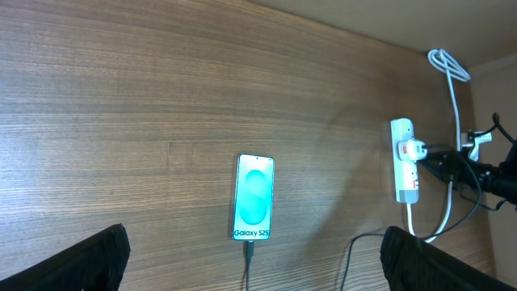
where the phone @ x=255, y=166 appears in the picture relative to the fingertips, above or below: above
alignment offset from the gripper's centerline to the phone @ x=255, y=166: left by 0.6 centimetres and down by 16.4 centimetres
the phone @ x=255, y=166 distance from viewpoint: 46.3 centimetres
